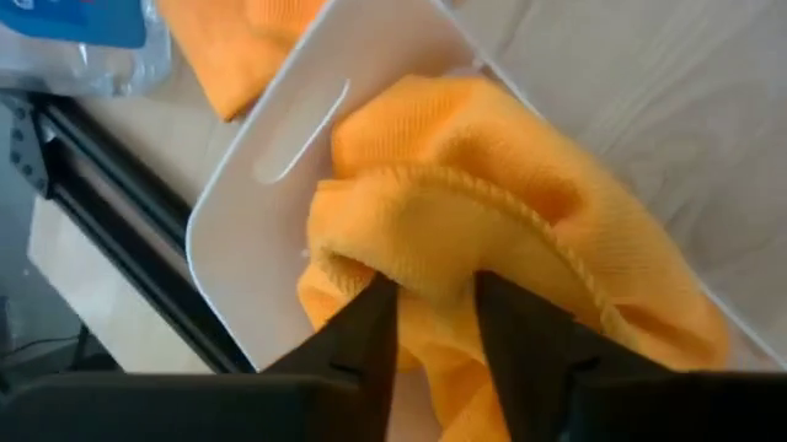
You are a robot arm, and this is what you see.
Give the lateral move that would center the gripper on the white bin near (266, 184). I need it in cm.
6.7 to the left
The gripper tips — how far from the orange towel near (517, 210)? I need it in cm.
3.2
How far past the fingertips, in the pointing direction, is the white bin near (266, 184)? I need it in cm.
7.0
